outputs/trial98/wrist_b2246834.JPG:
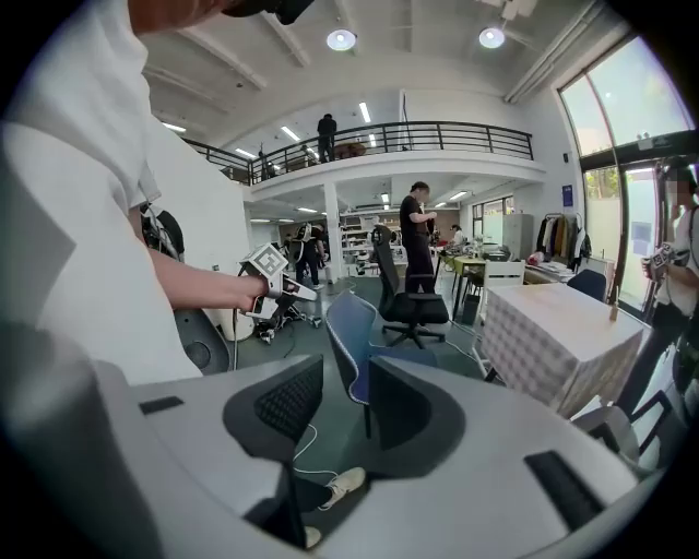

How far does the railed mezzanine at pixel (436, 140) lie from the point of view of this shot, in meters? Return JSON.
{"estimate_m": 2.92}
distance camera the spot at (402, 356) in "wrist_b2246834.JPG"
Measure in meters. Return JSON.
{"estimate_m": 0.85}
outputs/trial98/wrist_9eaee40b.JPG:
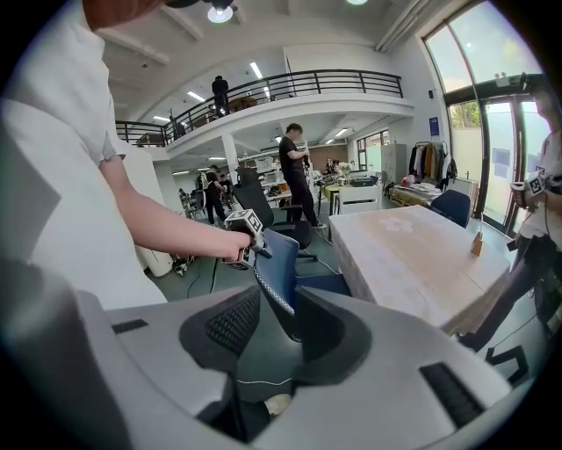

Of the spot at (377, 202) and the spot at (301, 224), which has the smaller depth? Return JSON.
{"estimate": "spot at (377, 202)"}
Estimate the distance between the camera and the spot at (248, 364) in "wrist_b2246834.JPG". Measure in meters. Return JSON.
{"estimate_m": 1.38}
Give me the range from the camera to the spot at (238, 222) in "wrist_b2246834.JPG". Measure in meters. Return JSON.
{"estimate_m": 2.28}
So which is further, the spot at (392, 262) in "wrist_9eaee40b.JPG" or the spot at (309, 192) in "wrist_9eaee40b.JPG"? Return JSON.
{"estimate": "spot at (309, 192) in \"wrist_9eaee40b.JPG\""}
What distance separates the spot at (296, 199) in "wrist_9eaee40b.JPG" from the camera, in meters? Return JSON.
{"estimate_m": 2.16}
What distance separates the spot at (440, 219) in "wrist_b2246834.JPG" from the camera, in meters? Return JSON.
{"estimate_m": 5.71}
